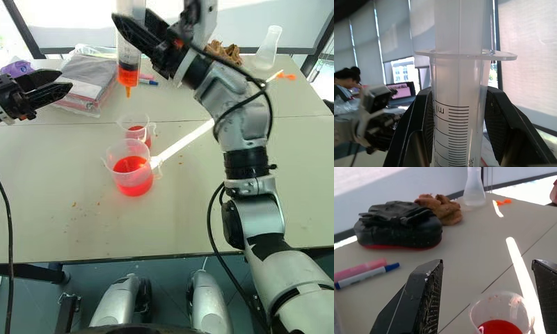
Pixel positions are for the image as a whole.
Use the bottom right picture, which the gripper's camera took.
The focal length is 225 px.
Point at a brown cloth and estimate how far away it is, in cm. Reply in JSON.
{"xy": [439, 206], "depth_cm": 64.1}
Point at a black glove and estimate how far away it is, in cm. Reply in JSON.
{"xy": [396, 223], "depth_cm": 51.1}
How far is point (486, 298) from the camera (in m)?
0.29
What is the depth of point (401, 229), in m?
0.52
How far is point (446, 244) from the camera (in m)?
0.56
